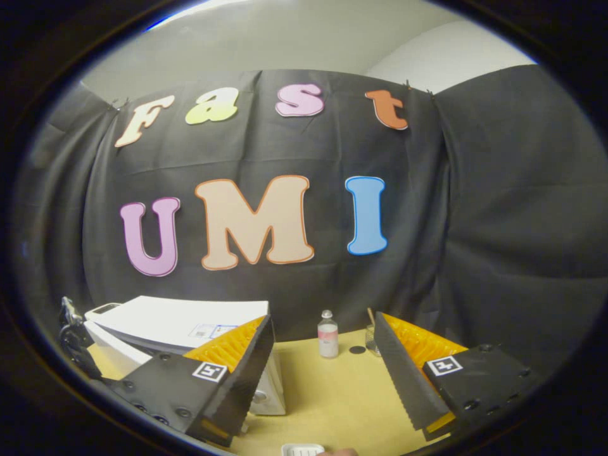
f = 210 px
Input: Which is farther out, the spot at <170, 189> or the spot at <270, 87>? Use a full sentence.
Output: In this photo, of the spot at <170, 189> and the spot at <270, 87>, the more distant one is the spot at <270, 87>.
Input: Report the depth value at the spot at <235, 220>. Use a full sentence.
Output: The camera depth at the spot at <235, 220> is 0.612 m.
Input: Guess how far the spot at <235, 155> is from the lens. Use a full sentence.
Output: The camera depth at the spot at <235, 155> is 0.628 m.
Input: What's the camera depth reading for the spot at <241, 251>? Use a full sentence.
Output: In camera coordinates, the spot at <241, 251> has a depth of 0.612 m.
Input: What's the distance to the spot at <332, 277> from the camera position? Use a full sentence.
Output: The spot at <332, 277> sits 0.672 m from the camera.
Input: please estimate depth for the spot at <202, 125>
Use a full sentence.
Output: The spot at <202, 125> appears at a camera distance of 0.603 m.
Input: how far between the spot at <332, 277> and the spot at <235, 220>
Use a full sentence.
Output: The straight-line distance between the spot at <332, 277> and the spot at <235, 220> is 0.390 m.
